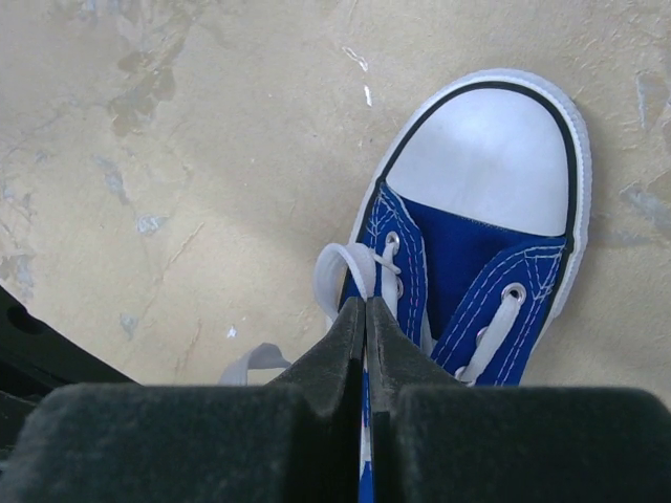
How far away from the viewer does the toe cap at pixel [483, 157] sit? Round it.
Somewhere near 15 centimetres.
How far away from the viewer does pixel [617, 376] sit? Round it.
Somewhere near 18 centimetres.
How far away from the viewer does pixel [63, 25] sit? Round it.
Somewhere near 30 centimetres.
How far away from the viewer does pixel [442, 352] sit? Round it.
Somewhere near 15 centimetres.
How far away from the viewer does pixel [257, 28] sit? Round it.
Somewhere near 24 centimetres.
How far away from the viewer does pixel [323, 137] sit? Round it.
Somewhere near 23 centimetres.
